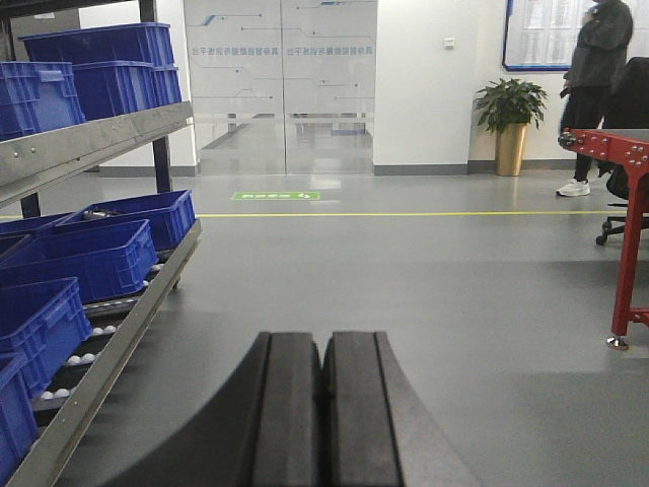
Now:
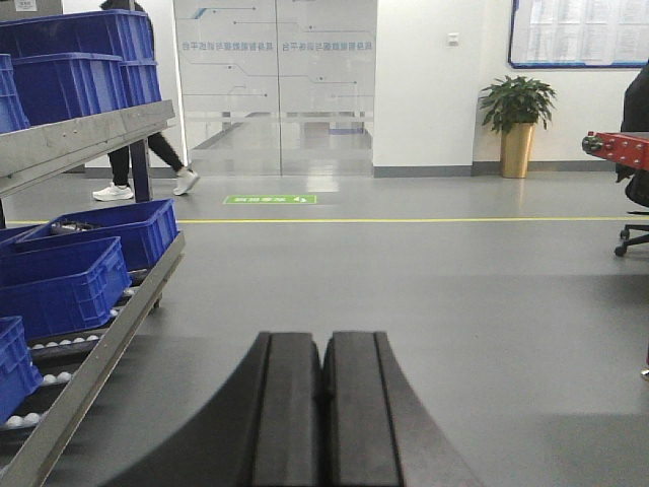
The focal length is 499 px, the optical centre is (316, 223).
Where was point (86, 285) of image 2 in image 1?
[125, 257]
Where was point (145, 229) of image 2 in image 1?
[169, 214]
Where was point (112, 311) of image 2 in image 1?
[144, 282]
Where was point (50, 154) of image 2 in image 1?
[103, 143]
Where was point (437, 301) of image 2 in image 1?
[429, 283]
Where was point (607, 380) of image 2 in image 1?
[577, 347]
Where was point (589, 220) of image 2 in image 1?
[575, 213]
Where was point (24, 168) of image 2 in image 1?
[88, 153]
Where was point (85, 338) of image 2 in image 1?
[124, 301]
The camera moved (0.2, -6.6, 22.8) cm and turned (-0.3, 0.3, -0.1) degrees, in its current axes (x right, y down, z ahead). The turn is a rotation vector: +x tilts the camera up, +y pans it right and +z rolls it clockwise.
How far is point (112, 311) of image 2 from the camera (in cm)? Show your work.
Match in image 1: (144, 282)
Lens distortion: small
Without the rotation = (144, 282) rotated by (0.3, -0.3, 0.1) degrees = (141, 279)
Disparity in y = 279 - 311 = -32 px
Pixels from centre = 279 - 223 = 56 px
Depth = (focal length · move down - pixels from centre · move ahead) / disparity = (499 · (-6.6) - 56 · 22.8) / (-32) = (-3293.4 - 1276.8) / (-32) = -4570.2 / (-32) = 142.8 cm
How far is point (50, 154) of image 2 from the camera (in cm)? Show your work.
Match in image 1: (103, 143)
Lens distortion: small
Without the rotation = (103, 143) rotated by (0.3, -0.3, 0.1) degrees = (100, 140)
Disparity in x = 100 - 50 = 50 px
Pixels from centre = 100 - 316 = -216 px
Depth = (focal length · move right - pixels from centre · move ahead) / disparity = (499 · 0.2 - (-216) · 22.8) / 50 = (99.8 - (-4924.8)) / 50 = 5024.6 / 50 = 100.5 cm
